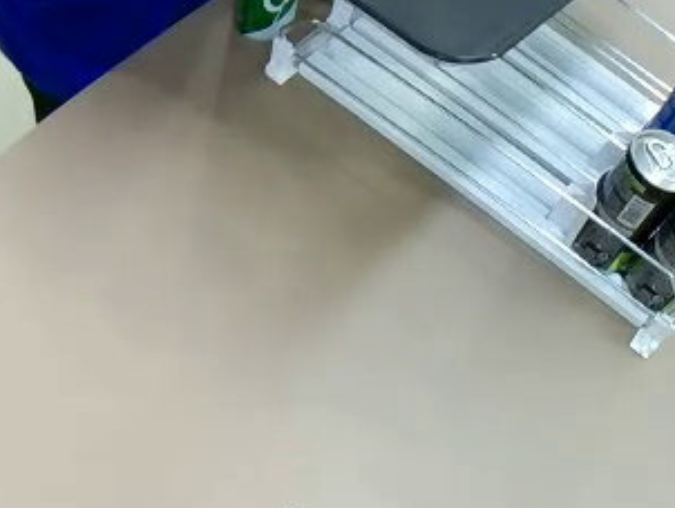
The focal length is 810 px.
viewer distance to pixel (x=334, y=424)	51.9cm.
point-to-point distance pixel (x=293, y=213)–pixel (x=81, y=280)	15.9cm.
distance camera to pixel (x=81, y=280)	53.9cm.
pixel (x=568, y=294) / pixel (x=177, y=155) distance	31.2cm.
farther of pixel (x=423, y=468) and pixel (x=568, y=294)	Pixel (x=568, y=294).
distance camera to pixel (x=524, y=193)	62.4cm.
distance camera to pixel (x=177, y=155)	59.9cm.
